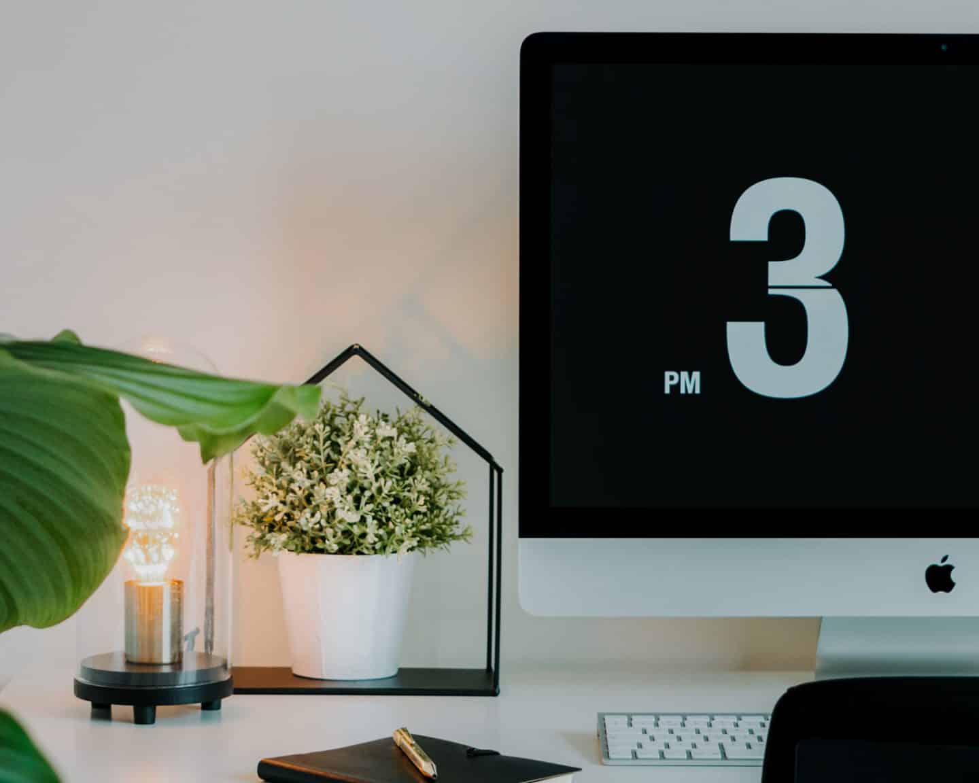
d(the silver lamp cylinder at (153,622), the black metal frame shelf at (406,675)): 0.7 ft
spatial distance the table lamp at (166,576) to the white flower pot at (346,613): 0.5 ft
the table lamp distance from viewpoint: 4.2 ft
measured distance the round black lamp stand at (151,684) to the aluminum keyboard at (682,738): 1.2 ft
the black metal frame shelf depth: 4.5 ft
